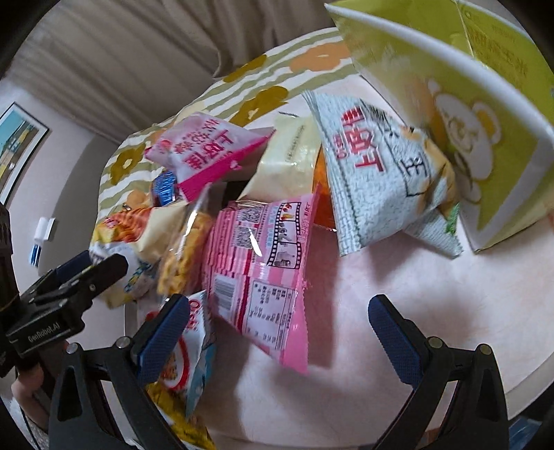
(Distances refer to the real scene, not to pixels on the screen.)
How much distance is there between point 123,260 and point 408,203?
0.199 m

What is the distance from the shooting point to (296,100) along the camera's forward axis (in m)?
0.586

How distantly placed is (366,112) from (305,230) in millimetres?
86

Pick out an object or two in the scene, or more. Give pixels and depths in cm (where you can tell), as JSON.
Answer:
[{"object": "yellow-green cardboard box", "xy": [485, 103]}, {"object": "grey-white bag", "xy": [377, 180], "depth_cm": 9.7}, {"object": "flat pink bag", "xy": [260, 270], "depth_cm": 14.6}, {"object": "small pale table", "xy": [415, 277], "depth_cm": 14.1}]

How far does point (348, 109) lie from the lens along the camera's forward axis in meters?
0.107

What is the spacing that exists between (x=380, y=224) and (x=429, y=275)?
0.089m

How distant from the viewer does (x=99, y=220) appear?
2.775 ft

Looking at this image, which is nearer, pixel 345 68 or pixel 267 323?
pixel 267 323

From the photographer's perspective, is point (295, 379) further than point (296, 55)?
No

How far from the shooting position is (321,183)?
148 mm

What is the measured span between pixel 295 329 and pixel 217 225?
10.1 centimetres

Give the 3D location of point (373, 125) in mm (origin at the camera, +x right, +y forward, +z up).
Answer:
(53, 99, 62)

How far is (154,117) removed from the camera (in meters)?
1.244

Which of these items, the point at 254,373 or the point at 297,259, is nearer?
the point at 297,259

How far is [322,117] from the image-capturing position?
117 mm

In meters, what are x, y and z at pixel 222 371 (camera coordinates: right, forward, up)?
(-0.059, 0.184, -0.142)

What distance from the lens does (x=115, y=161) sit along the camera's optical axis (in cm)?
100.1

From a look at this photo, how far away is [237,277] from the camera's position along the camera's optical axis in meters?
0.151
